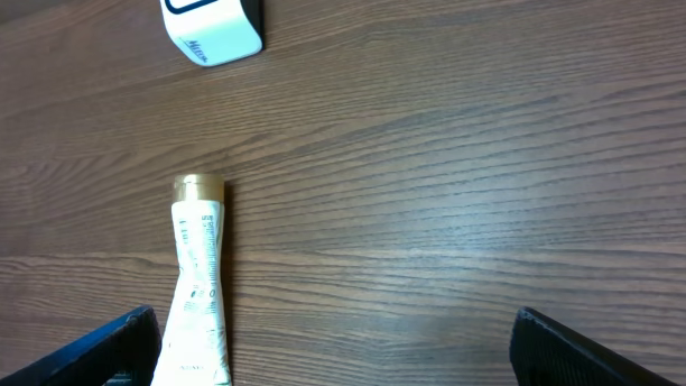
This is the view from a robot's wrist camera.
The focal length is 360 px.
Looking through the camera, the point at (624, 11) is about 11.5 in away.
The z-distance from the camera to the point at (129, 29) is 18.6 in.
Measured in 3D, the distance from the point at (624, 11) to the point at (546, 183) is 6.0 in.
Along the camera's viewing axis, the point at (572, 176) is 11.0 in out.
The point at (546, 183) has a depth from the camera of 11.1 in.
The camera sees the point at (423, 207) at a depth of 12.1 in.
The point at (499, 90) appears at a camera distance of 12.1 in.
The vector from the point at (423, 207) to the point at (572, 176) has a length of 4.5 in.
